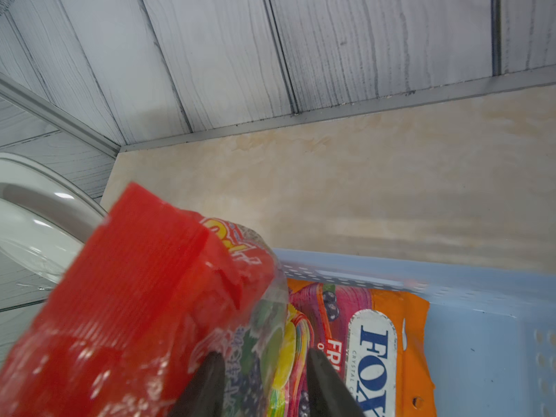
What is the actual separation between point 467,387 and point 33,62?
28.43 inches

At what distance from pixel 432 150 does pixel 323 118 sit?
145 mm

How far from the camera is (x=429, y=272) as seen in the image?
163 millimetres

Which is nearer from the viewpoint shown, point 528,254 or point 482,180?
point 528,254

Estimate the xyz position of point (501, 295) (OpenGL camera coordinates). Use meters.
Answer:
(0.138, -0.051, -0.149)

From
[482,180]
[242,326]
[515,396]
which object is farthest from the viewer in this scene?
[482,180]

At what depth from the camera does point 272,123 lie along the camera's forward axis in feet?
1.274

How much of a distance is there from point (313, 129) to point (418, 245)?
0.195 metres

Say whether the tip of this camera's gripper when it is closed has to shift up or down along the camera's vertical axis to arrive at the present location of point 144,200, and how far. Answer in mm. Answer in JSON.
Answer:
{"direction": "up", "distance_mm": 58}

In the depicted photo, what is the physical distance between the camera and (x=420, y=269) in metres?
0.166

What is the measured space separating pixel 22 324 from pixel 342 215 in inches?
26.36

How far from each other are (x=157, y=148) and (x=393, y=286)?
509mm

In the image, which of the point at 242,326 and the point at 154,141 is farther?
the point at 154,141

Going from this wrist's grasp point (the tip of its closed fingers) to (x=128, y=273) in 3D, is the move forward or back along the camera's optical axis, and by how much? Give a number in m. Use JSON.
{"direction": "back", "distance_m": 0.030}

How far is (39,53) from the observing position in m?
0.388

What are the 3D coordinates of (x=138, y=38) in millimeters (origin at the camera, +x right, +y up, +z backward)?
(-207, 232, -347)

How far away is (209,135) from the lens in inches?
17.95

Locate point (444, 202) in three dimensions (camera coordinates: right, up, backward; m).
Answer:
(0.166, 0.005, -0.245)

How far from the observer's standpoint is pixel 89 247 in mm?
60

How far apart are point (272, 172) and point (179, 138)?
0.839 ft

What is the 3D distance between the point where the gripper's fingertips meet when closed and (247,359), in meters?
0.009

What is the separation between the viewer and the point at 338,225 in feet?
0.922

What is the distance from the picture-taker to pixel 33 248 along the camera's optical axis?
266mm

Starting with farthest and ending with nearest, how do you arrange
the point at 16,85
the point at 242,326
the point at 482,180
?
the point at 16,85
the point at 482,180
the point at 242,326

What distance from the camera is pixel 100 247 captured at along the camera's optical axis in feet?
0.201

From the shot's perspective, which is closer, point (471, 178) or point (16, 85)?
point (471, 178)

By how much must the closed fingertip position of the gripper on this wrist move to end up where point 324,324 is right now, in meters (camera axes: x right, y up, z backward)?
(0.044, -0.037, -0.105)
